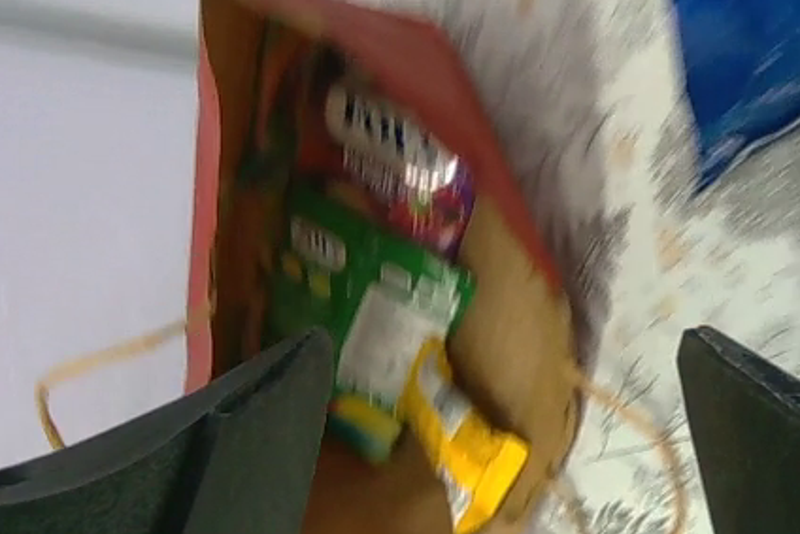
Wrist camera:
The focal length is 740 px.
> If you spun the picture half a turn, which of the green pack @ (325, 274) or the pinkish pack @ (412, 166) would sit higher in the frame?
The green pack
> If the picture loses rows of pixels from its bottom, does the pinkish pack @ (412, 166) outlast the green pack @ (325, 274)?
Yes
